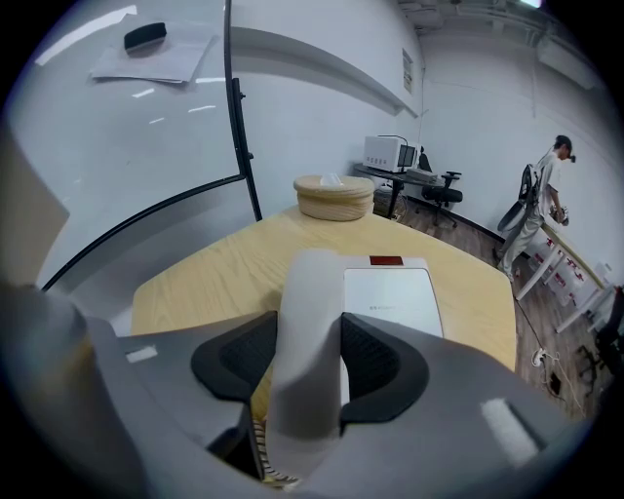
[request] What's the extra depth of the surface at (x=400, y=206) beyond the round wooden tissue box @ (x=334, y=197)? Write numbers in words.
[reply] Fifty-eight inches
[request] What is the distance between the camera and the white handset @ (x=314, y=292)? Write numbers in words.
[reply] Four inches
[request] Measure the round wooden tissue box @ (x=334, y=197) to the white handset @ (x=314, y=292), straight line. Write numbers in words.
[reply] Ten inches
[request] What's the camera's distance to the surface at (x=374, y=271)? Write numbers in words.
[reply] Six inches
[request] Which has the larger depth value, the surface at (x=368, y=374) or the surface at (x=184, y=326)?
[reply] The surface at (x=184, y=326)
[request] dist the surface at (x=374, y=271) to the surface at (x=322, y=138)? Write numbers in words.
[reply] Forty-four inches
